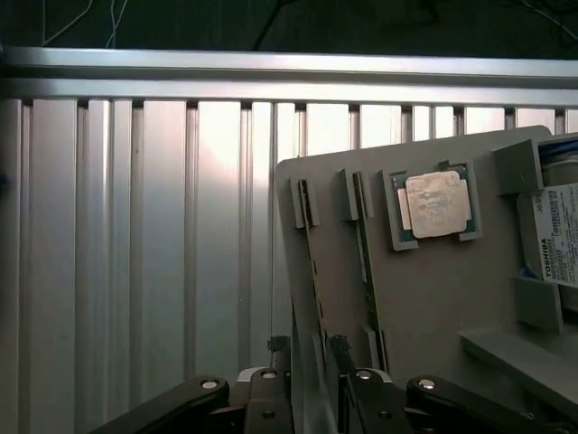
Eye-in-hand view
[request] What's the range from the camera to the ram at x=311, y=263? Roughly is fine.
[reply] Looking through the camera, the ram at x=311, y=263 is about 0.25 meters away.
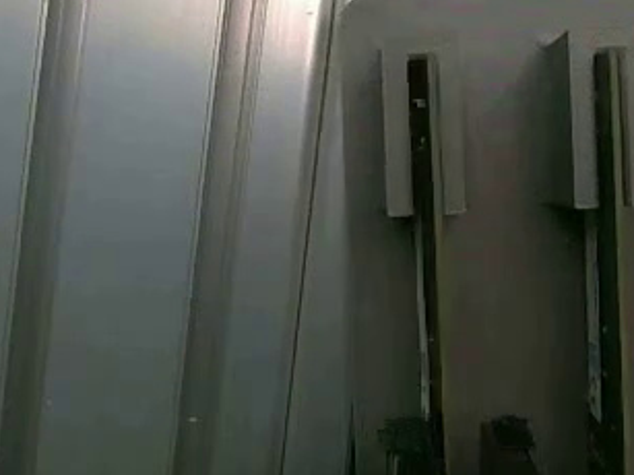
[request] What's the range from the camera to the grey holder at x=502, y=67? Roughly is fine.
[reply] Looking through the camera, the grey holder at x=502, y=67 is about 0.17 meters away.
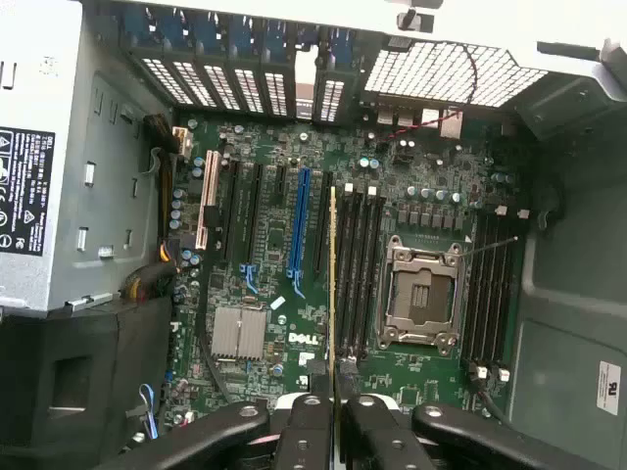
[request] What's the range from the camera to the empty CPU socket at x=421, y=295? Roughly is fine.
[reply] Looking through the camera, the empty CPU socket at x=421, y=295 is about 0.35 meters away.
